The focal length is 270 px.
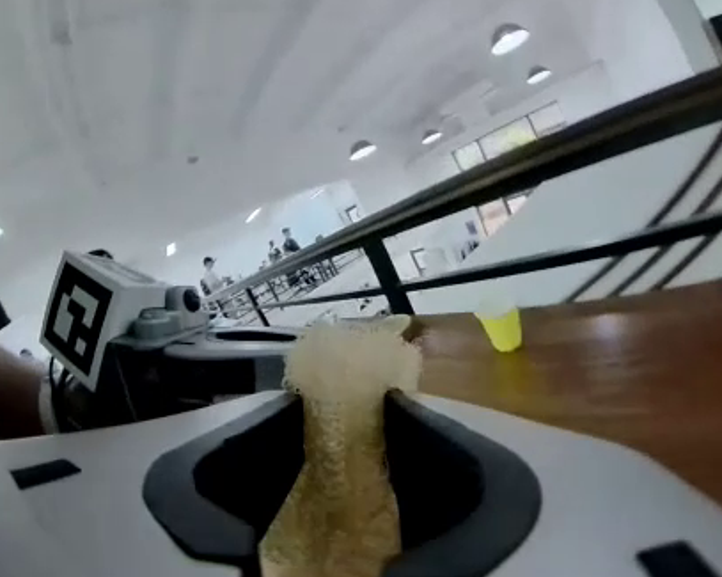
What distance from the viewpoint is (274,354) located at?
0.453ft

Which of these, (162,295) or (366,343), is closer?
(366,343)

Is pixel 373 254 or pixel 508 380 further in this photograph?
pixel 373 254

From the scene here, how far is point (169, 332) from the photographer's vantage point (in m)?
0.142

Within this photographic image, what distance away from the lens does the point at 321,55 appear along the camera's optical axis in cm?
308.0

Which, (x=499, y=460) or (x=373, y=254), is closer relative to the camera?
(x=499, y=460)

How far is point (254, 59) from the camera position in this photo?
8.776 feet

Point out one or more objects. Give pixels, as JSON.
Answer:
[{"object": "sponge", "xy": [339, 512]}]

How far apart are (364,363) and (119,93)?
4212 millimetres

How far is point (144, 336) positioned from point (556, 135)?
615 mm

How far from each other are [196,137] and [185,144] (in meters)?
0.223

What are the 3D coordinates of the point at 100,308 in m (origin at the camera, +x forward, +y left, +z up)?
(0.113, 0.146, -0.015)

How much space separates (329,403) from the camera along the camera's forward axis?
103mm

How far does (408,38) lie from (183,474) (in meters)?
4.973

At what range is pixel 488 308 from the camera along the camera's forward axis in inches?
16.91

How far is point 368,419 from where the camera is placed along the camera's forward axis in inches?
4.20

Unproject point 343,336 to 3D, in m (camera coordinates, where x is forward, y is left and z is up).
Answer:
(0.109, 0.007, -0.020)

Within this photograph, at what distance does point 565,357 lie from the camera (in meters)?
0.342
